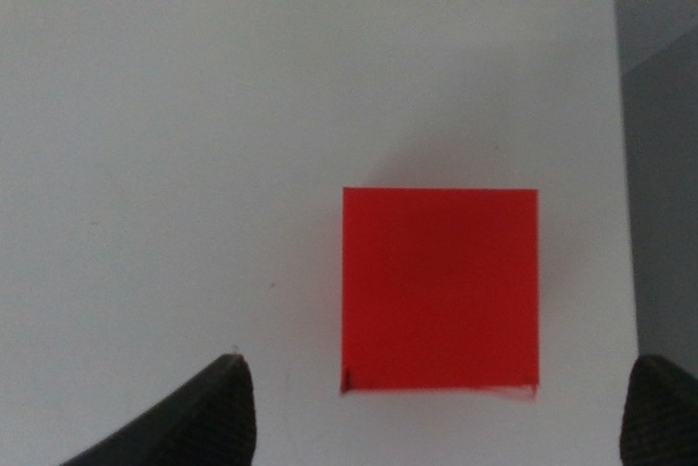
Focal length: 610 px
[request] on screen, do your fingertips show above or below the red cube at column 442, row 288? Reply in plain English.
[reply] In the image, the fingertips are below the red cube at column 442, row 288.
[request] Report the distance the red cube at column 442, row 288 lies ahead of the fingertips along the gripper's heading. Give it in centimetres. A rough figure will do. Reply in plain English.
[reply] Along the tool axis, the red cube at column 442, row 288 sits beyond the tool tip by 4 cm.
